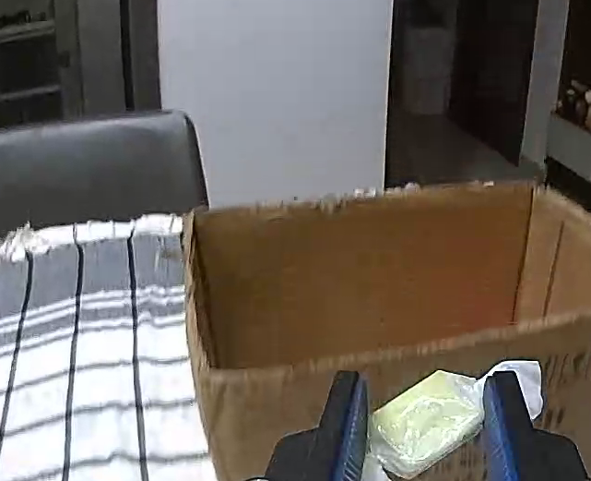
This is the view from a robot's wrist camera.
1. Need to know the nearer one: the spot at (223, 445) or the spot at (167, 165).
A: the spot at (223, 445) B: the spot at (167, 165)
A
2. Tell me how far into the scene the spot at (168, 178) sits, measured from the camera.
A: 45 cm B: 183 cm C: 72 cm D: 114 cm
C
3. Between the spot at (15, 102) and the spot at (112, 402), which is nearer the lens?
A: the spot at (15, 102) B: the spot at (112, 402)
B
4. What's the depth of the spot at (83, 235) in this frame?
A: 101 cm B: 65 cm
B
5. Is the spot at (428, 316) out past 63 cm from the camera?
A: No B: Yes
A
